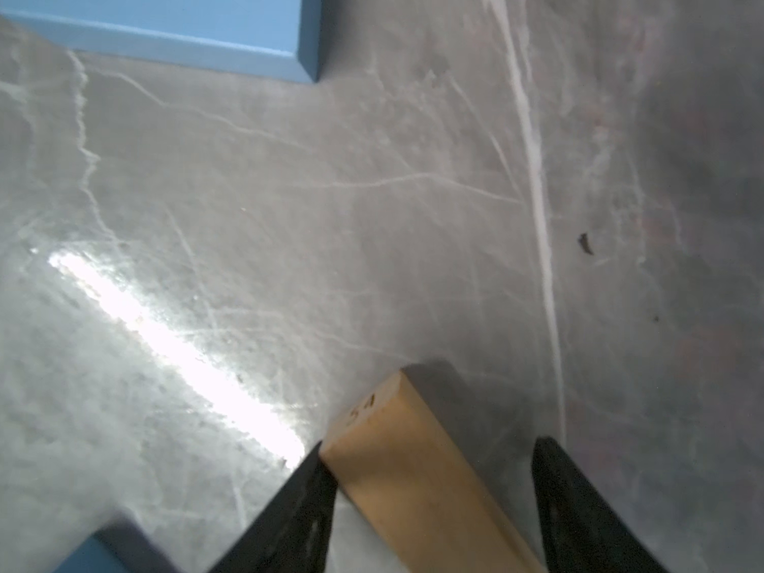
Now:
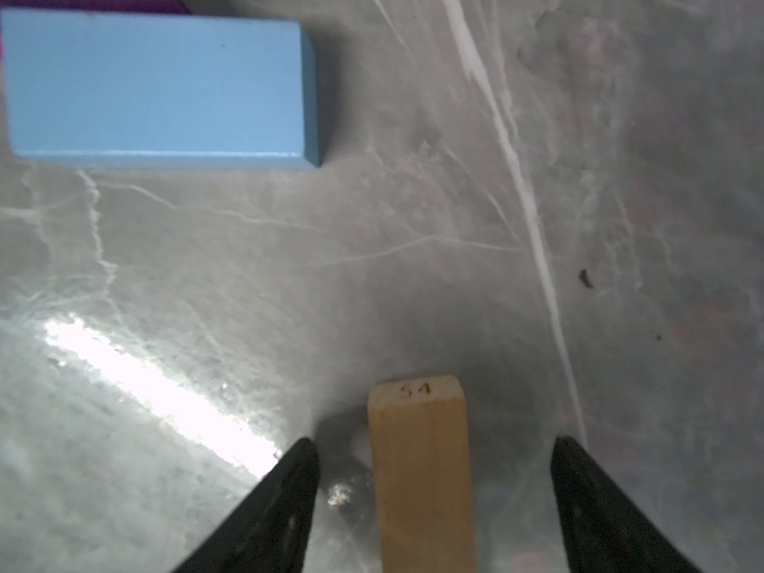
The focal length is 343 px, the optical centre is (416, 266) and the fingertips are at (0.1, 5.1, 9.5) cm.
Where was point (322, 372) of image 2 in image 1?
[297, 299]
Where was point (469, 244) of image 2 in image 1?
[465, 187]
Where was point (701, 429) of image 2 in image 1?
[689, 423]
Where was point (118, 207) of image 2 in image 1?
[105, 95]
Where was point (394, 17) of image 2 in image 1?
out of view
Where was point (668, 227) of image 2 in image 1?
[682, 201]
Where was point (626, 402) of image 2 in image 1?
[611, 380]
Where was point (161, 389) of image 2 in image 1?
[131, 293]
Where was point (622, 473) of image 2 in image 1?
[598, 452]
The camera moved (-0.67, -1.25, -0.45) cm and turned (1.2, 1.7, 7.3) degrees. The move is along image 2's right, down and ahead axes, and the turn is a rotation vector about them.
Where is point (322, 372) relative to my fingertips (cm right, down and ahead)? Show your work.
In image 1: (297, 299)
Lens distortion: small, but non-square pixels can throw off triangulation
Depth by eye ≈ 9.0 cm
Right of the camera ≈ -2.4 cm
Down from the camera ≈ 2.6 cm
Offset = (right, down, depth) − fingertips = (-2.4, 2.6, 9.0) − (0.1, 5.1, 9.5) = (-2.5, -2.5, -0.5) cm
If I closed now, would that point be between the fingertips? no
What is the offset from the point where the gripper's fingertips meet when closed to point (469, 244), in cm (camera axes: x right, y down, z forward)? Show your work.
In image 1: (465, 187)
Lens distortion: small
Corrected for the turn = (465, 187) rotated by (-1.2, -1.7, -7.3) degrees = (445, 190)
Parallax in y = 190 − 244 = -54 px
Pixels from centre = 190 − 266 = -76 px
Depth = (focal length × move down − pixels from centre × move ahead) ÷ parallax = (343 × (-1.25) − (-76) × (-0.45)) ÷ (-54) = (-428.75 − 34.2) ÷ (-54) = -462.95 ÷ (-54) = 8.6 cm
Right of the camera = (x − centre x) × depth ÷ focal length = (469 − 416) × 8.6 ÷ 343 = 1.3 cm
Down from the camera = (y − centre y) × depth ÷ focal length = (244 − 266) × 8.6 ÷ 343 = -0.6 cm
Offset = (right, down, depth) − fingertips = (1.3, -0.6, 8.6) − (0.1, 5.1, 9.5) = (1.2, -5.7, -0.9) cm
If I closed now, would that point be between the fingertips? no
